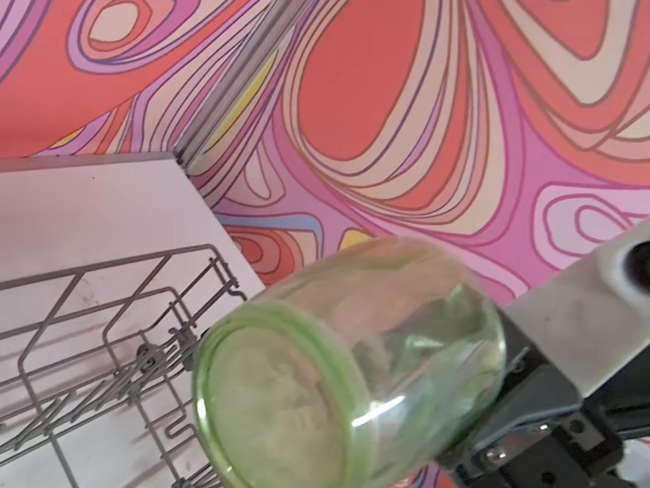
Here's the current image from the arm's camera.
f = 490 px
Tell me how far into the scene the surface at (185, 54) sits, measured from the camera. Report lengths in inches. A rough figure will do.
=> 27 in or so.
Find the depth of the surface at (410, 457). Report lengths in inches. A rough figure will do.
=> Maybe 6 in.
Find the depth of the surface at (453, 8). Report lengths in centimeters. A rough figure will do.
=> I'd estimate 68 cm.
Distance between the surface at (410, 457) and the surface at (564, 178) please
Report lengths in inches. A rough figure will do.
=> I'd say 23 in.
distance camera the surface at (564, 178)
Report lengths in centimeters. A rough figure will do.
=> Estimated at 66 cm.
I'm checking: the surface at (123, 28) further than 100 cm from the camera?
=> no
